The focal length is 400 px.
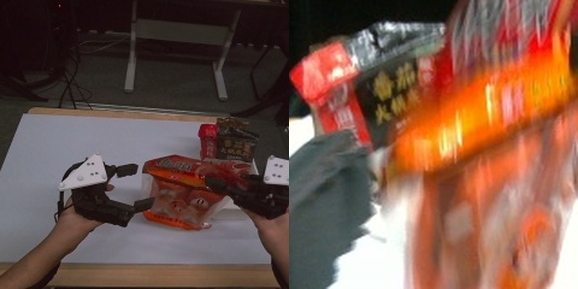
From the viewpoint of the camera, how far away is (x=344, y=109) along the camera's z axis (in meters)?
0.376

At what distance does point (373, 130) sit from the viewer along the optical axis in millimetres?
404

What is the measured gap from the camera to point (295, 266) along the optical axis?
71mm

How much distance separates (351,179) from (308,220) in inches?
0.64

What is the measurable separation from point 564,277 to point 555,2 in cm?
32.7

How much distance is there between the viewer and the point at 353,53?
1.191ft

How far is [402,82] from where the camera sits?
0.400 metres

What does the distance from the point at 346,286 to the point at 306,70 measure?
20.2cm

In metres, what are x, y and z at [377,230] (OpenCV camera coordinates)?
(-0.059, 0.092, 0.431)

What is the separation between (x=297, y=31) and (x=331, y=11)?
0.175 m

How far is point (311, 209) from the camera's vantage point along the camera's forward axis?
0.075 metres

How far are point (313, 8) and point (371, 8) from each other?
24.0 centimetres

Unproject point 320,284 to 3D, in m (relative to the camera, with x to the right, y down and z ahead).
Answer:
(-0.021, 0.027, 0.079)

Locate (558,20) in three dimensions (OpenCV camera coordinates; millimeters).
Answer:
(55, -54, 168)

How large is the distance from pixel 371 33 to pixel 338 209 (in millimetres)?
319

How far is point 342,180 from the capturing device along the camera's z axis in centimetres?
8.4

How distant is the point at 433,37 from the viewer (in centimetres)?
39.7

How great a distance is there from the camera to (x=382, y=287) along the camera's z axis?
0.382m
